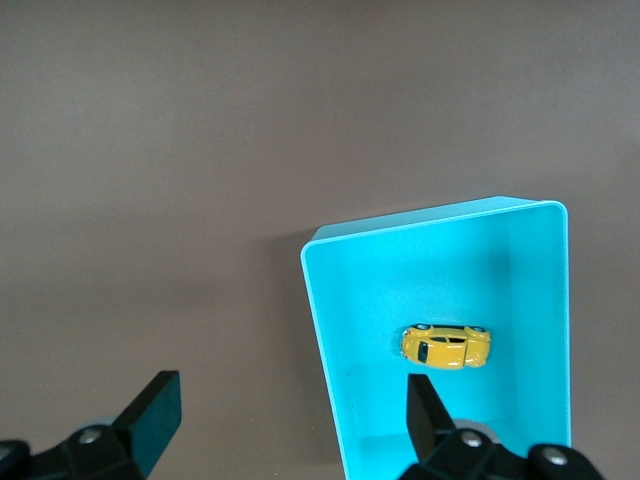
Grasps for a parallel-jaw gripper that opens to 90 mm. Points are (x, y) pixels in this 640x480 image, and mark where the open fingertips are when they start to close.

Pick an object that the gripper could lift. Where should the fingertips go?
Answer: [[445, 310], [446, 373]]

